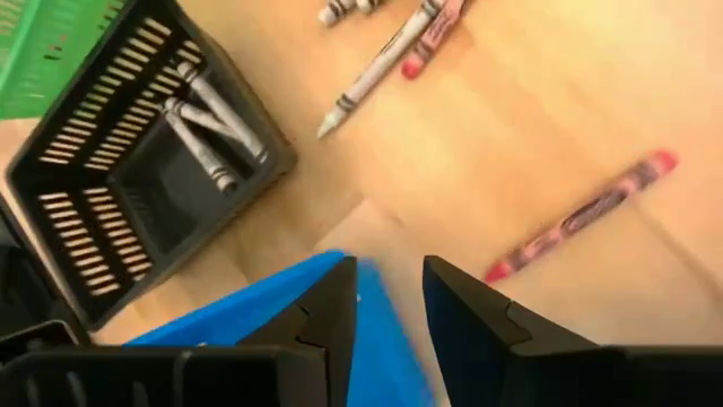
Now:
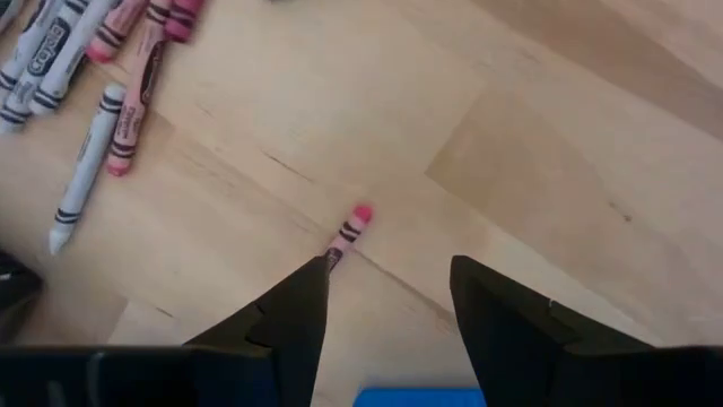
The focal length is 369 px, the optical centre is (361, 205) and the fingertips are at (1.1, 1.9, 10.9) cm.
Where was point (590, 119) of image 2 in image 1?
out of view
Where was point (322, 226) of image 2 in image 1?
[600, 164]
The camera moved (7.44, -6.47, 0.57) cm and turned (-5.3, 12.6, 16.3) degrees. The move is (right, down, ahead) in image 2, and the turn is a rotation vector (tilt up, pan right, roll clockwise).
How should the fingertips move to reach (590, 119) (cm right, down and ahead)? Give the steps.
Same point in image 1: out of view, so can't triangulate
Depth by eye ≈ 14.5 cm
Right of the camera = (x − centre x) × depth ÷ focal length = (590 − 361) × 14.5 ÷ 369 = 9.0 cm
Down from the camera = (y − centre y) × depth ÷ focal length = (119 − 205) × 14.5 ÷ 369 = -3.4 cm
From the fingertips = (right, down, depth) − fingertips = (9.0, -3.4, 14.5) − (1.1, 1.9, 10.9) = (7.9, -5.3, 3.6) cm
Would closing now pinch that exact spot? no
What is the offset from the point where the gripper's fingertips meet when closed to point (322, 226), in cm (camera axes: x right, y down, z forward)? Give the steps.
Same point in image 1: (600, 164)
Lens distortion: small
With the camera's turn undone = (600, 164) rotated by (5.3, -12.6, -16.3) degrees = (479, 86)
Parallax in x = 479 − 322 = 157 px
Pixels from centre = 479 − 361 = 118 px
Depth = (focal length × move right − pixels from centre × move ahead) ÷ parallax = (369 × 7.44 − 118 × 0.57) ÷ 157 = (2745.36 − 67.26) ÷ 157 = 2678.1 ÷ 157 = 17.1 cm
Right of the camera = (x − centre x) × depth ÷ focal length = (322 − 361) × 17.1 ÷ 369 = -1.8 cm
Down from the camera = (y − centre y) × depth ÷ focal length = (226 − 205) × 17.1 ÷ 369 = 1.0 cm
From the fingertips = (right, down, depth) − fingertips = (-1.8, 1.0, 17.1) − (1.1, 1.9, 10.9) = (-2.9, -0.9, 6.2) cm
Would closing now pinch that exact spot? no
